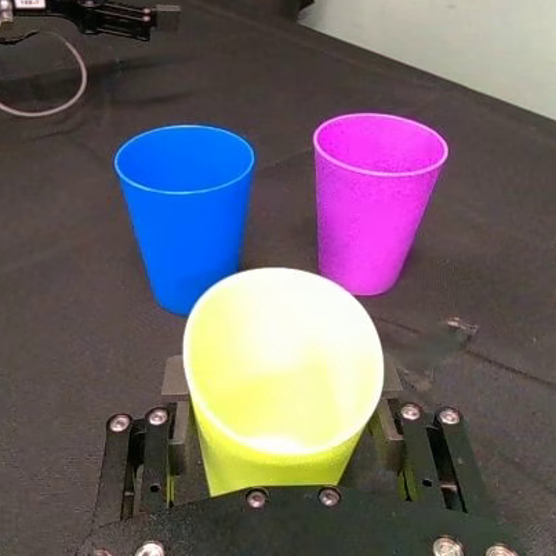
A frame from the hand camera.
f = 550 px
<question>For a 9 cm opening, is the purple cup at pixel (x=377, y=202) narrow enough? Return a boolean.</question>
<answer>True</answer>
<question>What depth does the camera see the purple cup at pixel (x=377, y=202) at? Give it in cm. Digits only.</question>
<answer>24.7</answer>
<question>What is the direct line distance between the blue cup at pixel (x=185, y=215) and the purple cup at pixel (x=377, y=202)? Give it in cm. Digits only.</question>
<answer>8.7</answer>
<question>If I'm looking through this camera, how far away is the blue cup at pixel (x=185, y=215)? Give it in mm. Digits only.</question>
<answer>230</answer>
